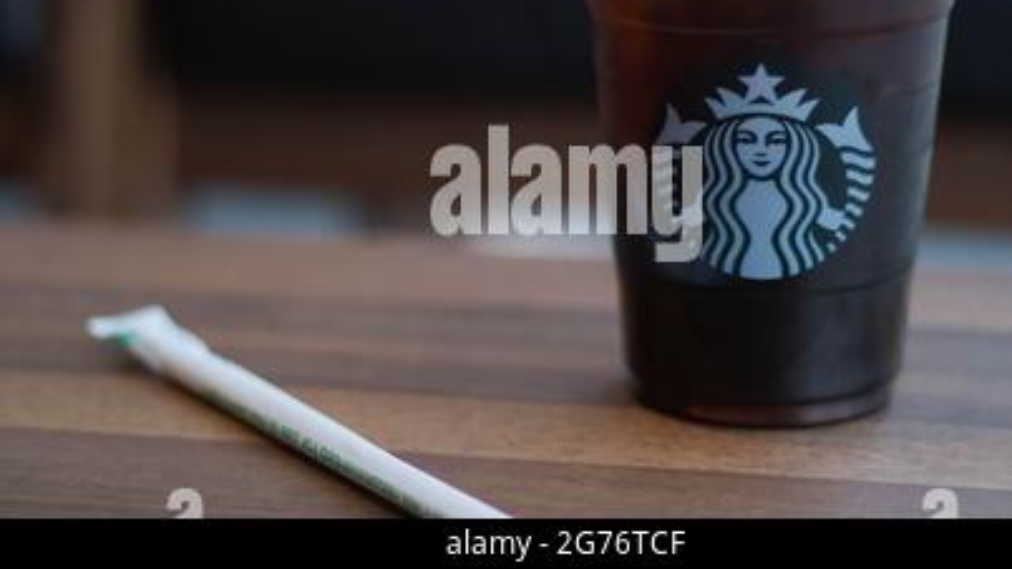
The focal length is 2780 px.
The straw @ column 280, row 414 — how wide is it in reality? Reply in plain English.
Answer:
Somewhere near 0.3 in.
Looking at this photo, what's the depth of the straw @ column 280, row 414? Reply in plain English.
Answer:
The camera is 23.6 in from the straw @ column 280, row 414.
